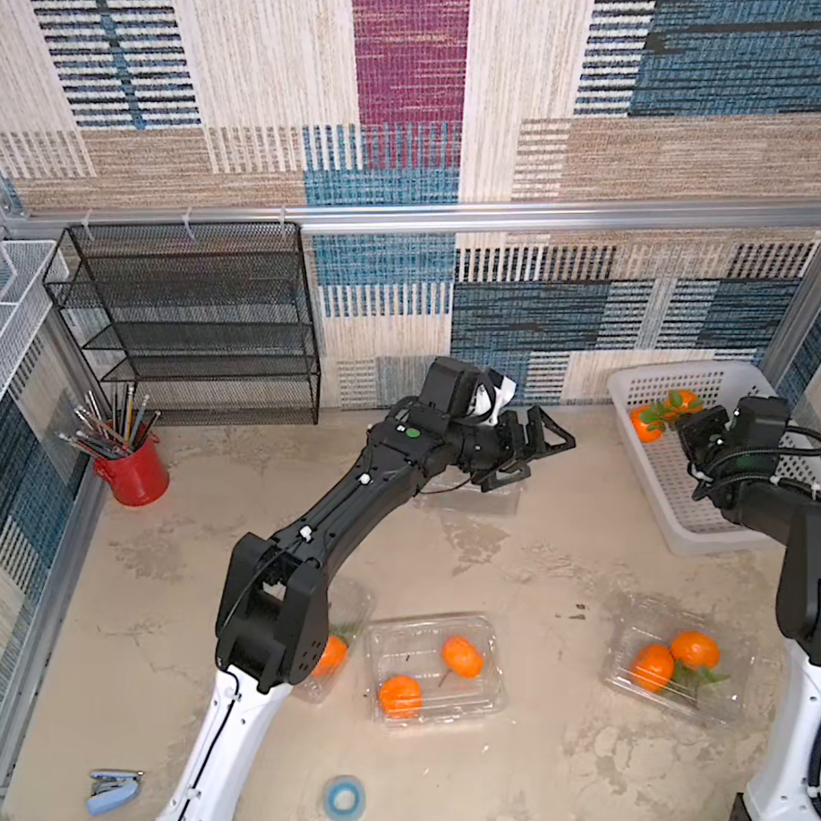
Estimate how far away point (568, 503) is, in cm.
106.9
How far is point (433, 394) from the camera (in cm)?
78.1
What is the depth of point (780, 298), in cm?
110.0
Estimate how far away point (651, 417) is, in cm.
108.8
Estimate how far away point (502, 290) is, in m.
1.08
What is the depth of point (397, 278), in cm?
106.7
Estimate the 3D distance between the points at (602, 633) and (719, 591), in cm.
20.5
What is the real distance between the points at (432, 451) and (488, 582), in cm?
34.3
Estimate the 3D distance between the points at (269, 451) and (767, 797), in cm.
86.8
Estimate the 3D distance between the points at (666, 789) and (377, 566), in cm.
48.2
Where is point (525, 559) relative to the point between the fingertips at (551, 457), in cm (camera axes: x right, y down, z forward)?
-1.2, 15.1, 12.3
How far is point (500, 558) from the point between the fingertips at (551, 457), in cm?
20.1
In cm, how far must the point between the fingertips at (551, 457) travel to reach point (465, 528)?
22.0
